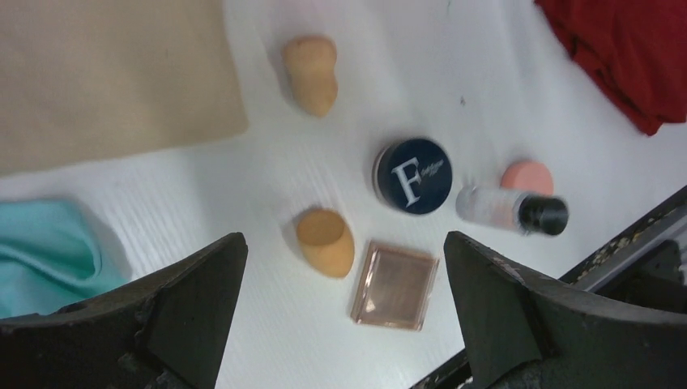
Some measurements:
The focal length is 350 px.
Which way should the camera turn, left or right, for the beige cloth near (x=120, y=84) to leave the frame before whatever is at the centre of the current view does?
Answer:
Right.
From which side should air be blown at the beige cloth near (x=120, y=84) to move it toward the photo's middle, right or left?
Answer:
Left.
